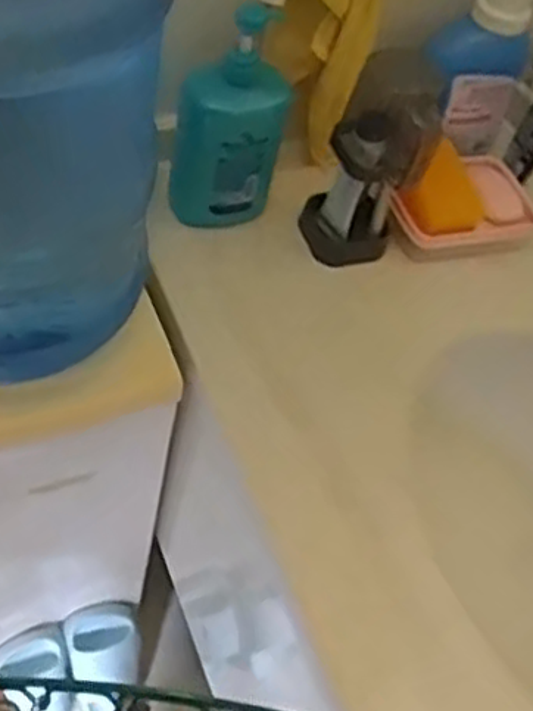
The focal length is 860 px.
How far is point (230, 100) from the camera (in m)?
0.79
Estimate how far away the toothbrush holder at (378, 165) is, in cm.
82.2
